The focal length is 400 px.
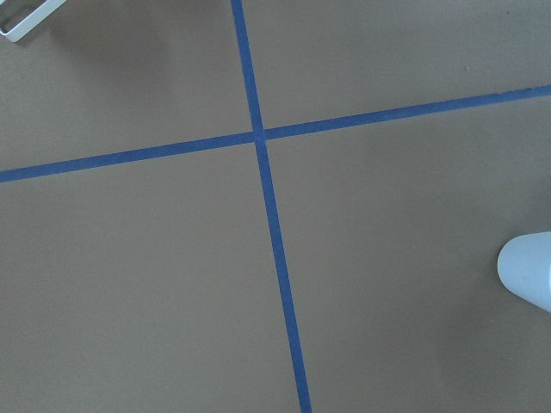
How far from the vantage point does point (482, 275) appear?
0.375 meters

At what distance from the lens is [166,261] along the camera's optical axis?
0.359 metres

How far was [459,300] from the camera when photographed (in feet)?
1.223

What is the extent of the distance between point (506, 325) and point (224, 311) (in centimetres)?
26.4

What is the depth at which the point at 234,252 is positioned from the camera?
1.191 feet

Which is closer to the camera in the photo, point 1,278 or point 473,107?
point 1,278

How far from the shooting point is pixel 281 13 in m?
0.372

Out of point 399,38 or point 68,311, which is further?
point 399,38

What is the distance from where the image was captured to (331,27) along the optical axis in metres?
0.374

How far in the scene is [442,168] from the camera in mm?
376

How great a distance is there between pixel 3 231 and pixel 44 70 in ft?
0.489

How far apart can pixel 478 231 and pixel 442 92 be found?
13.6 cm

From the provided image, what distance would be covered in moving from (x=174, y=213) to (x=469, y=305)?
11.24 inches

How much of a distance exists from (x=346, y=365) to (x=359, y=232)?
12.1 cm

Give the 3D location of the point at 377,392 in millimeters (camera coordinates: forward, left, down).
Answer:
(366, -93, 168)

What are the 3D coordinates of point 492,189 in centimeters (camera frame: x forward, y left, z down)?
(37.7, -20.5, -1.8)

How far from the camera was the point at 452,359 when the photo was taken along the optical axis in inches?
14.59

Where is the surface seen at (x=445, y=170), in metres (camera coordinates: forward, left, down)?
(0.376, -0.159, -0.036)

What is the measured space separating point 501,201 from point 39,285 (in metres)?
0.429

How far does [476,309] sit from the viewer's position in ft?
1.225
